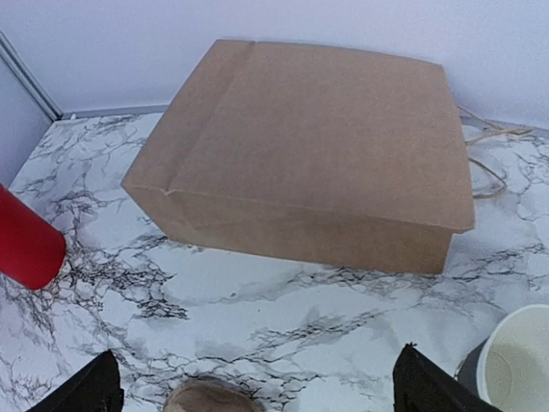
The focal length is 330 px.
Distance from the point at [382, 322] to the point at [409, 285], in inches?
=> ~1.8 inches
What's the camera's distance to the point at [440, 59], in inches?
=> Estimated at 14.3 inches.
need distance the point at [382, 368] to the point at [440, 59]
I need it in inches.
=> Roughly 14.4 inches in a straight line.
how much farther is the point at [253, 270] compared to the point at [382, 368]
I need it in inches.
=> 3.3 inches farther.
Please compute the straight-line distance between the point at [297, 121] and the point at [253, 270]. I need it in inches.
=> Approximately 6.3 inches.
I'd like the distance from the camera to the point at [340, 134]. I need it in inches.
=> Close to 11.1 inches.
